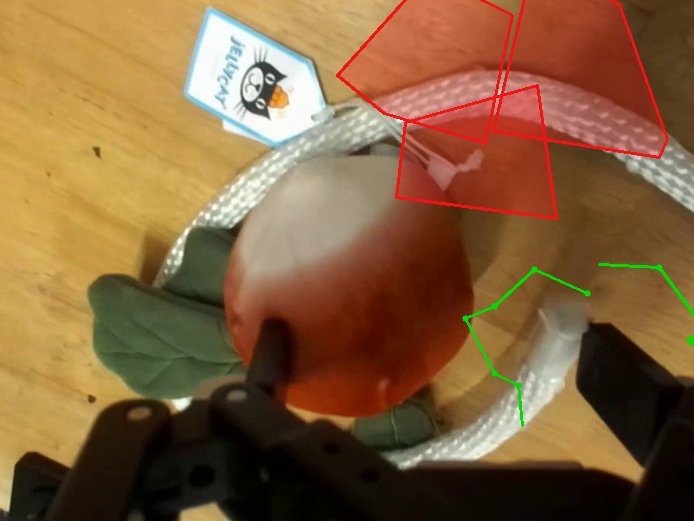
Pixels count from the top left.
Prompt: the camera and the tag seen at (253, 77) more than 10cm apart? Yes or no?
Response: yes

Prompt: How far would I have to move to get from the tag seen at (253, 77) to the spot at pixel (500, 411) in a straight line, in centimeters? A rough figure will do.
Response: approx. 16cm

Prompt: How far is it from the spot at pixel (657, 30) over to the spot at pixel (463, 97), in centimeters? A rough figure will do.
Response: approx. 6cm

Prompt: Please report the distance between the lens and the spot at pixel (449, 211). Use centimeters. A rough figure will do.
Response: approx. 17cm

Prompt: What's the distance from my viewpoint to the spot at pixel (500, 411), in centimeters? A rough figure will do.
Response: approx. 22cm

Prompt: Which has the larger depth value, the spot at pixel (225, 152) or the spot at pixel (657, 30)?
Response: the spot at pixel (225, 152)

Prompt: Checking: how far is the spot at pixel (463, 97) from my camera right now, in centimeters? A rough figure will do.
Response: approx. 17cm

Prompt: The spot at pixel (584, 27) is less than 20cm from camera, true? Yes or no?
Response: yes

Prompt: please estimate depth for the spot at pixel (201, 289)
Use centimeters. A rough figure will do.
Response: approx. 21cm

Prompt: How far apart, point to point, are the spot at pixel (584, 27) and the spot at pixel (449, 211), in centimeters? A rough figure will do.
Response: approx. 7cm

